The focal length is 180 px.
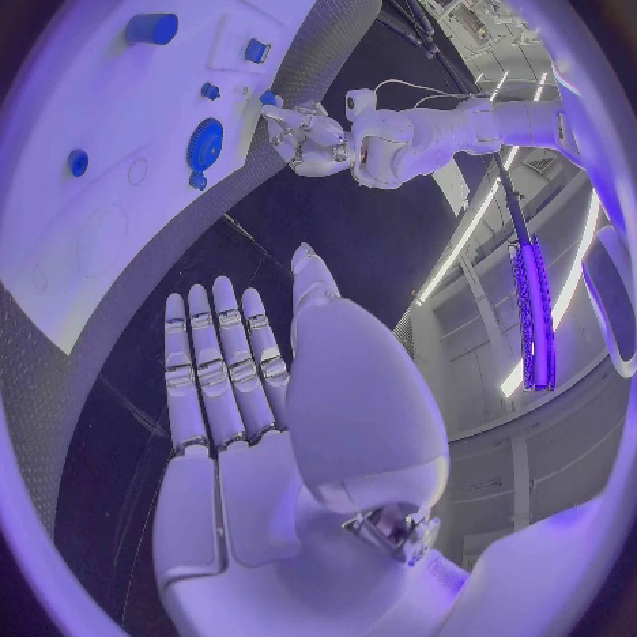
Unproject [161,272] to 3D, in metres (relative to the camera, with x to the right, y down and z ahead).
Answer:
(-0.264, -0.062, 0.237)

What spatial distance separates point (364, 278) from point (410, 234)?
0.372 metres

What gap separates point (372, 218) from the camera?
98.3 cm

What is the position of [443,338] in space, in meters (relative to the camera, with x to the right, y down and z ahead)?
(2.013, 0.252, 2.575)

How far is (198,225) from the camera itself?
0.954 feet

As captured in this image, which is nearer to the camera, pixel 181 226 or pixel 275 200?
pixel 181 226

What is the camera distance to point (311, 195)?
3.044 feet

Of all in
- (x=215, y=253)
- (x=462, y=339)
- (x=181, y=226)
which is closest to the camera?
(x=181, y=226)

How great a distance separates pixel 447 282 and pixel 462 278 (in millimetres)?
259

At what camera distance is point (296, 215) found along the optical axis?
97.1cm

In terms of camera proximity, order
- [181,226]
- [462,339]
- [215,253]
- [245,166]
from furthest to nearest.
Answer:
[462,339], [215,253], [245,166], [181,226]

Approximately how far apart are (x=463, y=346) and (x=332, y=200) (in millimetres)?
2726

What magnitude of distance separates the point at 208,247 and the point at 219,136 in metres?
0.769

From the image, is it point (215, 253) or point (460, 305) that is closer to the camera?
point (215, 253)

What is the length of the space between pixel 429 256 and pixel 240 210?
3.969 feet

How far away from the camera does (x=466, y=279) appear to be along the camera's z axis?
2343 millimetres

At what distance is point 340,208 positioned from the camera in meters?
0.961

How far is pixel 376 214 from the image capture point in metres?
0.972

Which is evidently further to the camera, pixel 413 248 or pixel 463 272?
pixel 463 272

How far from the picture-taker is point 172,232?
217 millimetres

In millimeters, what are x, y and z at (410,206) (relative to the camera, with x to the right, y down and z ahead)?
(553, -539, 948)

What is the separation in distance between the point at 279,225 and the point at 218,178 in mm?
759

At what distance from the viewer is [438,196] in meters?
0.913
